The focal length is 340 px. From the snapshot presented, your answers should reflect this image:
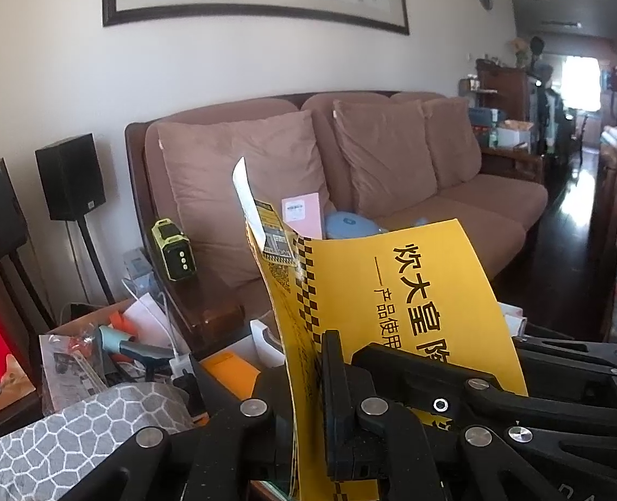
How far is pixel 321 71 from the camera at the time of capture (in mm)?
1416

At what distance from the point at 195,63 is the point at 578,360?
132.1 centimetres

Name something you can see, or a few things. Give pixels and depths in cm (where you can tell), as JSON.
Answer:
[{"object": "yellow instruction booklet", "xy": [402, 298], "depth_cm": 14.4}, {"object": "brown sofa", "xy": [369, 151], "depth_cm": 130.5}, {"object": "grey patterned bag", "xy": [43, 444]}]

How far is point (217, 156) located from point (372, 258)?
34.61 inches

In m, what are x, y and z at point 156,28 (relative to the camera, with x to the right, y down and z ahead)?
(-0.542, -0.795, 0.916)

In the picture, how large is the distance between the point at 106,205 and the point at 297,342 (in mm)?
1149

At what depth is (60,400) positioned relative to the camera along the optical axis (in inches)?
18.98

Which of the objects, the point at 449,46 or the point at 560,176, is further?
the point at 560,176

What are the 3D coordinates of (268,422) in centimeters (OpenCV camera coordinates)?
(-1.0, 4.4, 7.8)

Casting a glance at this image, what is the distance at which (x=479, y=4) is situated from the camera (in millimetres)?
2247

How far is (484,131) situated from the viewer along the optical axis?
2063 millimetres

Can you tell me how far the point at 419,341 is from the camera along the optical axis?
12.8cm

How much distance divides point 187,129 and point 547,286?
182.0cm

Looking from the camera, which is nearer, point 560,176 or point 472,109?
point 472,109

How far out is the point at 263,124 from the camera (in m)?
1.058

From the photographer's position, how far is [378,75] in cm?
165.5

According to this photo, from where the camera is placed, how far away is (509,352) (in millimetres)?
109

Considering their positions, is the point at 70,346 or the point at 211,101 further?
the point at 211,101
